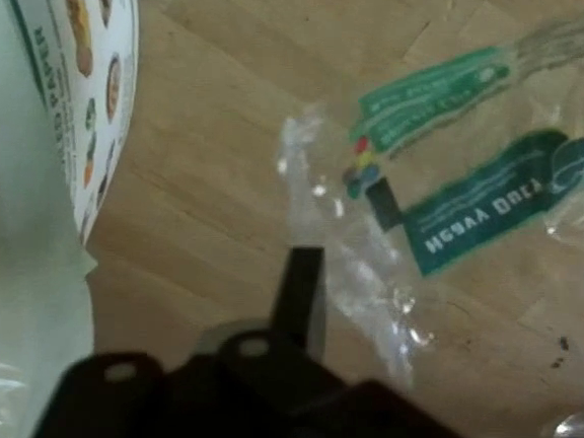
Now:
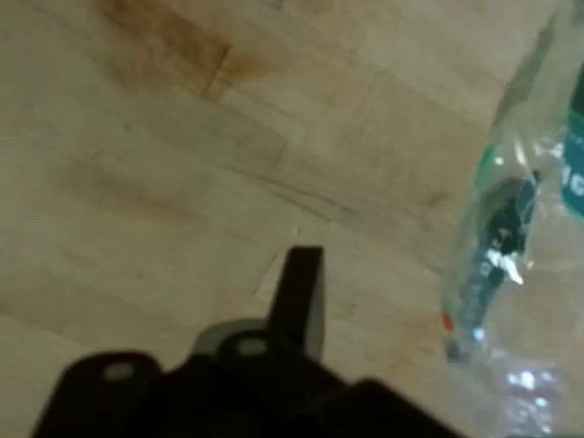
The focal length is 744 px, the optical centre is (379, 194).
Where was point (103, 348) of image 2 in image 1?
[267, 77]
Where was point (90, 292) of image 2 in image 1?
[262, 25]
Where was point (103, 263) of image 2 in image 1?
[275, 1]
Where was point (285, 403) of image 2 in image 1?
on the gripper
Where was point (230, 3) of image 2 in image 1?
out of view
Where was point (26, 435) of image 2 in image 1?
[200, 136]
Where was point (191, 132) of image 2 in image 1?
out of view
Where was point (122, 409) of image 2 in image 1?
on the gripper
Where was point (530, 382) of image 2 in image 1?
out of view
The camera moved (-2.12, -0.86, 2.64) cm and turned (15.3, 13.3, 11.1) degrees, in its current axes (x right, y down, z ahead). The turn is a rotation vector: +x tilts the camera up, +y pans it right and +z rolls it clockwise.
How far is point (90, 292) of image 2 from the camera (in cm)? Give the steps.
Match in image 1: (262, 25)
Lens distortion: small
Without the rotation = (262, 25) rotated by (-15.3, -13.3, -11.1) degrees = (66, 266)
Disparity in y = 266 - 292 = -26 px
Pixels from centre = 266 - 194 = 72 px
Depth = (focal length · move down - pixels from centre · move ahead) / disparity = (744 · (-0.86) - 72 · 2.64) / (-26) = (-639.84 - 190.08) / (-26) = -829.92 / (-26) = 31.9 cm
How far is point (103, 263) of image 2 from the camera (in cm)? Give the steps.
Match in image 1: (275, 1)
Lens distortion: small
Without the rotation = (275, 1) rotated by (-15.3, -13.3, -11.1) degrees = (78, 239)
Disparity in x = 78 - 103 = -25 px
Pixels from centre = 78 - 379 = -301 px
Depth = (focal length · move right - pixels from centre · move ahead) / disparity = (744 · (-2.12) - (-301) · 2.64) / (-25) = (-1577.28 - (-794.64)) / (-25) = -782.64 / (-25) = 31.3 cm
